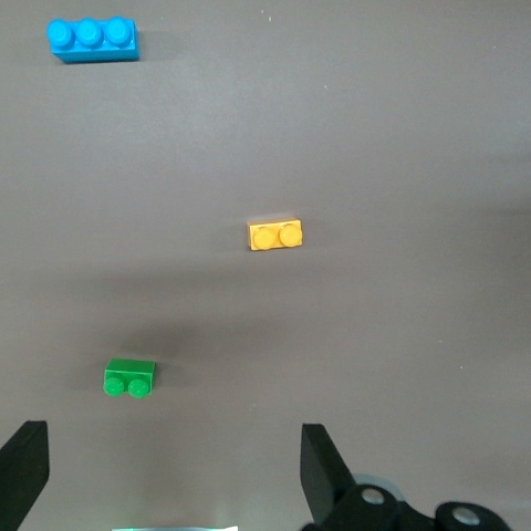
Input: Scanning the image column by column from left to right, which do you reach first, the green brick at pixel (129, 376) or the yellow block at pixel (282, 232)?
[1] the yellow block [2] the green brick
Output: 2
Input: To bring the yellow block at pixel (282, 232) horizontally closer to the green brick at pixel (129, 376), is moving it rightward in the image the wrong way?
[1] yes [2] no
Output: 1
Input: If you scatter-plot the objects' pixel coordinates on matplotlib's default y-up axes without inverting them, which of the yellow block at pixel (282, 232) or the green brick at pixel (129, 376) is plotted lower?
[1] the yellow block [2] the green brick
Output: 1
